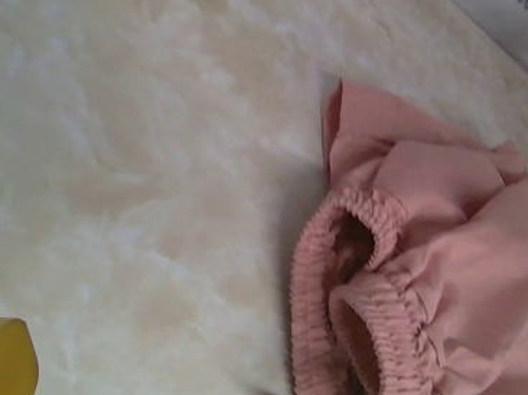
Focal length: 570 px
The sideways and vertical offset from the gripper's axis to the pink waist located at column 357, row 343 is 2 cm to the right and 14 cm down.
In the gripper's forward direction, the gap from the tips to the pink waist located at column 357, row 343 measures 14 cm.
